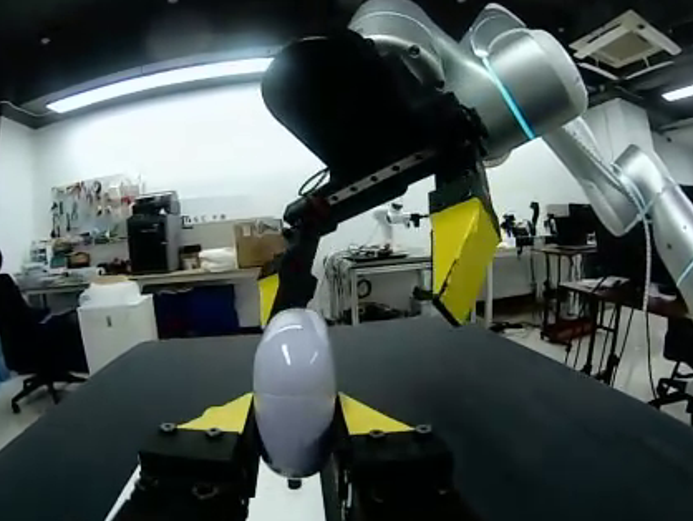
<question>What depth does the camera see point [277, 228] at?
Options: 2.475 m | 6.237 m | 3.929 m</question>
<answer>2.475 m</answer>
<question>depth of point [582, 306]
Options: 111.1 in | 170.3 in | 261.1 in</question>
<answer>111.1 in</answer>
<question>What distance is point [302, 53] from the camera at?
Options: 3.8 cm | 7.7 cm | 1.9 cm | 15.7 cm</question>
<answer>15.7 cm</answer>
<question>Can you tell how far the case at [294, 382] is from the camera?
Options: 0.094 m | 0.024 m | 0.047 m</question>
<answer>0.094 m</answer>
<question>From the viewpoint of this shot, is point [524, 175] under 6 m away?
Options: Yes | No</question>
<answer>Yes</answer>
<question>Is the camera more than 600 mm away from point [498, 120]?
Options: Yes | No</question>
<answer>No</answer>
